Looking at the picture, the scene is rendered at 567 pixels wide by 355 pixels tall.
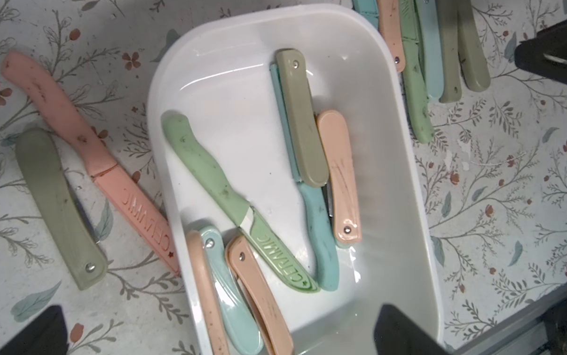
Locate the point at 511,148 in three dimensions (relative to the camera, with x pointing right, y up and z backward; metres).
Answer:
(0.233, 0.032, -0.387)

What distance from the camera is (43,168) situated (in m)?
0.17

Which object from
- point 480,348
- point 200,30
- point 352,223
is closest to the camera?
point 200,30

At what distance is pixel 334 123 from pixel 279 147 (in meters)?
0.04

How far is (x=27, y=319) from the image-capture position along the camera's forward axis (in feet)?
0.59

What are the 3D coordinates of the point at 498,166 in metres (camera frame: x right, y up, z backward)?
(0.214, 0.014, -0.379)

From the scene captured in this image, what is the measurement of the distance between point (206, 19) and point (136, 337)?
217mm

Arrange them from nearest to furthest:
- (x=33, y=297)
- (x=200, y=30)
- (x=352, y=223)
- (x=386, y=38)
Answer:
1. (x=200, y=30)
2. (x=33, y=297)
3. (x=352, y=223)
4. (x=386, y=38)

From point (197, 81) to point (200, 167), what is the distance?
0.191ft

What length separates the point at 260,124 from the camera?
244 mm

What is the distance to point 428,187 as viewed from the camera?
33.4 centimetres

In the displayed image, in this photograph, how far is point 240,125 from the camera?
0.777 ft

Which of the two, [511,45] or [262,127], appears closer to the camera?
[262,127]

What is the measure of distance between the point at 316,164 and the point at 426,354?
16.7 cm

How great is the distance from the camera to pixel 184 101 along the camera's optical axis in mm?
213

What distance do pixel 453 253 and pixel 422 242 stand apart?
0.439ft

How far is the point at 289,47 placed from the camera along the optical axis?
0.764 ft

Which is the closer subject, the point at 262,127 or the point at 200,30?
the point at 200,30

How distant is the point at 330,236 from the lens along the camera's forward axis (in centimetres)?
26.9

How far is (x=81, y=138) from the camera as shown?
17.7cm

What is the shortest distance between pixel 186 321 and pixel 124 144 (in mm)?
128

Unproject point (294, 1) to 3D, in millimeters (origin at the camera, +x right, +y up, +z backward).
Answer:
(8, 135, -252)

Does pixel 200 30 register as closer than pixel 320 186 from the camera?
Yes
